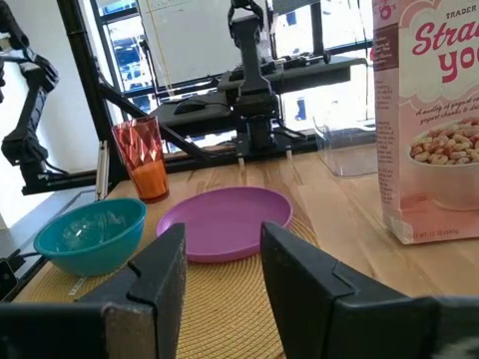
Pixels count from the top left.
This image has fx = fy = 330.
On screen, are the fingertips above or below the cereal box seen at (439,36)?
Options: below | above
below
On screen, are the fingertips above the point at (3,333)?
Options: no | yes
yes
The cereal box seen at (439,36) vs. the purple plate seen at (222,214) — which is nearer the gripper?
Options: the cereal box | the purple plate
the cereal box
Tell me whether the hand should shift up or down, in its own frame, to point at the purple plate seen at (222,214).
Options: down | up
down
